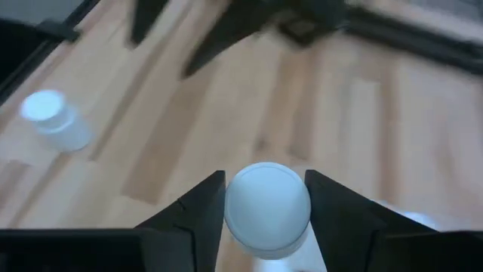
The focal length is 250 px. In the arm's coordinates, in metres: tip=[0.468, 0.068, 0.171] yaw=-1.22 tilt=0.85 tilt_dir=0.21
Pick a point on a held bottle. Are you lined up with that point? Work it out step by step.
Held bottle: at (266, 205)
Going straight down, the gripper lands at: (265, 179)
Error right in the picture ≈ -0.002 m
Error up in the picture ≈ -0.013 m
Picture right, in the arm's axes = (cos(yaw), sin(yaw)) = (cos(-1.22), sin(-1.22)) = (0.344, -0.939)
Picture up, in the arm's axes = (-sin(yaw), cos(yaw)) = (0.939, 0.344)
Move = error right × picture right + error up × picture up = -0.002 × (0.344, -0.939) + (-0.013) × (0.939, 0.344) = (-0.013, -0.003) m
Goal = tip + move = (0.468, 0.068) + (-0.013, -0.003) = (0.455, 0.065) m
Length of the move = √((-0.013)² + (-0.003)²) = 0.013 m
Lined up (within 0.02 m)? 0.013 < 0.02, so yes
